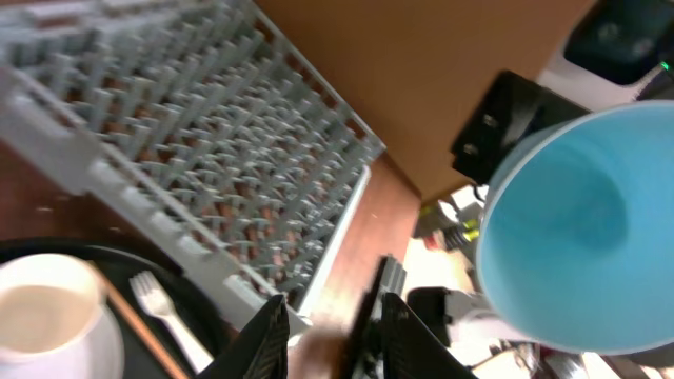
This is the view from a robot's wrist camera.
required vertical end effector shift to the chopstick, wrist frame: 0.207 metres down
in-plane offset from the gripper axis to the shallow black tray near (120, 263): 0.246 metres to the left and 0.172 metres down
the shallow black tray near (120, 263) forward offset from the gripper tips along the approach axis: 0.237 metres
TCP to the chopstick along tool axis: 0.199 metres
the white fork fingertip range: 0.371 metres
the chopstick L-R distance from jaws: 0.226 metres to the left
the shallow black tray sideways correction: 0.246 metres to the left
